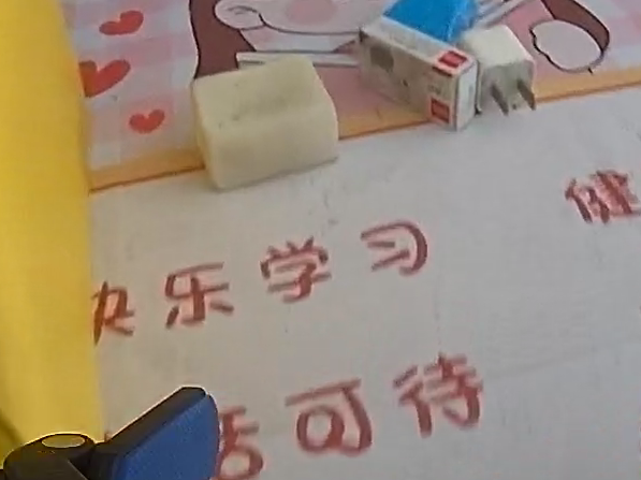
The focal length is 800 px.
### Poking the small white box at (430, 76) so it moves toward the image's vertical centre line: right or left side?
right

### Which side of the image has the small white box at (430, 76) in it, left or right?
right

